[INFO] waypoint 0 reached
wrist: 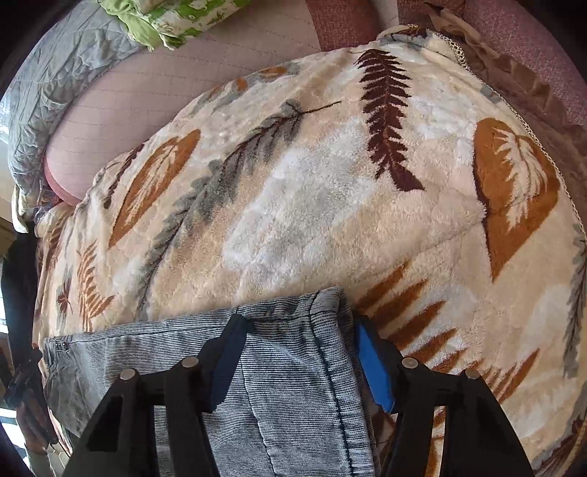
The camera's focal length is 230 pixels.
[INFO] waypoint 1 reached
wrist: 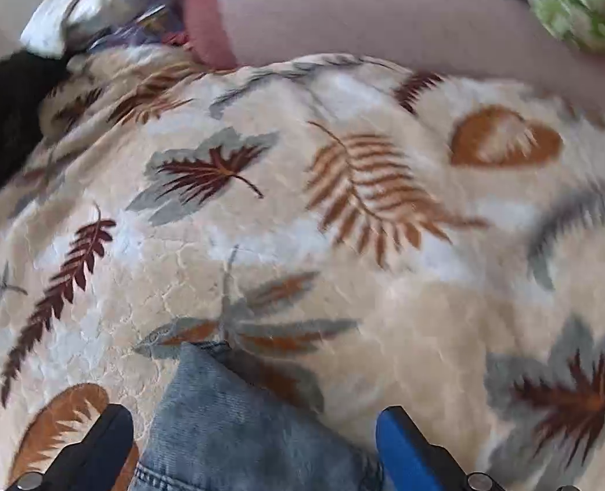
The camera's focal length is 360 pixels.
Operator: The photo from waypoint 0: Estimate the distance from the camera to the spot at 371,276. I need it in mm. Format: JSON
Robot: {"answer_mm": 122}
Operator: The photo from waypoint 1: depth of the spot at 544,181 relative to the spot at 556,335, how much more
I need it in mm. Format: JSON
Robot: {"answer_mm": 78}
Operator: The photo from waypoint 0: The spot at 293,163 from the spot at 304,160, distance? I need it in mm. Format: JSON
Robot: {"answer_mm": 8}
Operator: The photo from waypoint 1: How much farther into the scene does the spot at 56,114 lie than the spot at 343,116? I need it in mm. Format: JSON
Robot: {"answer_mm": 140}
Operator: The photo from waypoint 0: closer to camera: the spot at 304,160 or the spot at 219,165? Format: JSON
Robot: {"answer": "spot at 304,160"}
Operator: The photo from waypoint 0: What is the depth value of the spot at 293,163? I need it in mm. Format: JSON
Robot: {"answer_mm": 154}
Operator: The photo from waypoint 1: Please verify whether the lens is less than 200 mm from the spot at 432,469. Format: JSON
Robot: {"answer": true}
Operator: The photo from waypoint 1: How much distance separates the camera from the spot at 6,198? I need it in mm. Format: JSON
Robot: {"answer_mm": 379}
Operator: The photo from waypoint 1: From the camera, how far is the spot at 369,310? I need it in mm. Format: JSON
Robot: {"answer_mm": 246}
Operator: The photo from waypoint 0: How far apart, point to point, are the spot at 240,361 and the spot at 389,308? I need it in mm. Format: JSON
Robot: {"answer_mm": 91}
